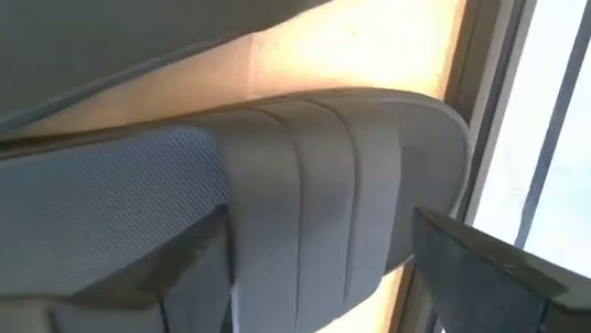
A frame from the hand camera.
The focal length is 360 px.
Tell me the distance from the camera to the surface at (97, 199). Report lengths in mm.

About 114 mm.

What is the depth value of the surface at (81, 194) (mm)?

113 mm, roughly.

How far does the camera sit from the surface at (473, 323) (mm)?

About 69 mm.

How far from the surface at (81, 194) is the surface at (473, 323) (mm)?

roughly 114 mm

